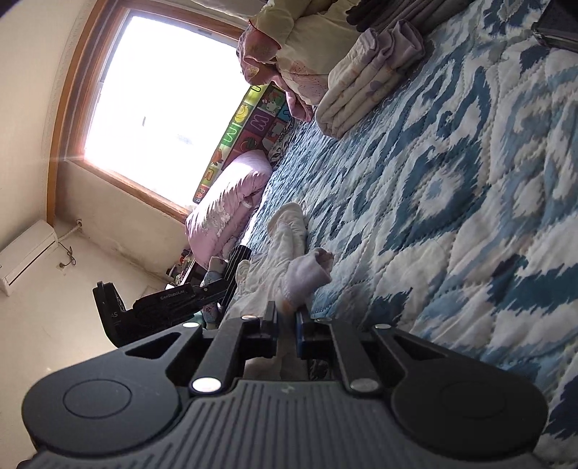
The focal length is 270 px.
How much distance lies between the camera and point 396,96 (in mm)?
286

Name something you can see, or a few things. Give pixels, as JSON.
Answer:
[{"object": "sunny window", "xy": [162, 97]}]

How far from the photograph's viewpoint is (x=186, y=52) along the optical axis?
1.47 metres

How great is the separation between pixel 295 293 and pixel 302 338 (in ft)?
0.13

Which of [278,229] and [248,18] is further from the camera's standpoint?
[248,18]

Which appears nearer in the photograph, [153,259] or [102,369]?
[102,369]

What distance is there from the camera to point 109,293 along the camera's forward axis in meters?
0.30

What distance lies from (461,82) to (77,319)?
2425 millimetres

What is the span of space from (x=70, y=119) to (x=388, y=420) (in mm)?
2673

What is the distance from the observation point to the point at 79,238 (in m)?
2.15

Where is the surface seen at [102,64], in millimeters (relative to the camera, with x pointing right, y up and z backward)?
(-1466, 1436, -1408)

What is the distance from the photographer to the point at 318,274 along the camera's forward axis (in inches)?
5.18

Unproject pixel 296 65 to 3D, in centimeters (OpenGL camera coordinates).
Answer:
(3.6, 58.0, -73.7)

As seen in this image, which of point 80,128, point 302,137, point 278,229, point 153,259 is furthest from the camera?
point 153,259

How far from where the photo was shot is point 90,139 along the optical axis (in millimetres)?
1769

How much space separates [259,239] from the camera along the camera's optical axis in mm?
680

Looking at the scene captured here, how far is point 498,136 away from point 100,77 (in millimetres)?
2480

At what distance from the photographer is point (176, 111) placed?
1686 mm
